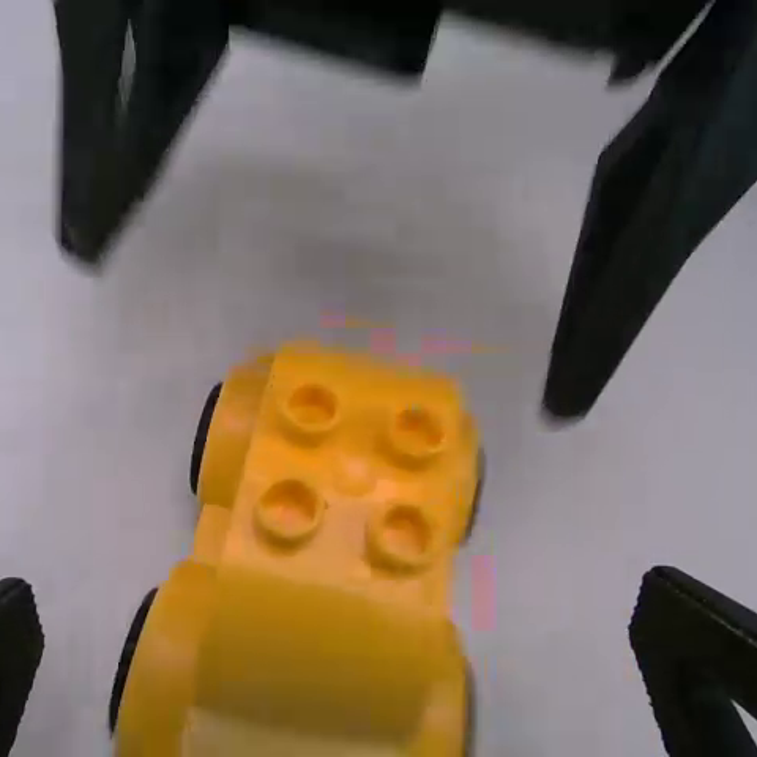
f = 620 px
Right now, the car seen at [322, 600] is 0.4 in from the gripper tips.
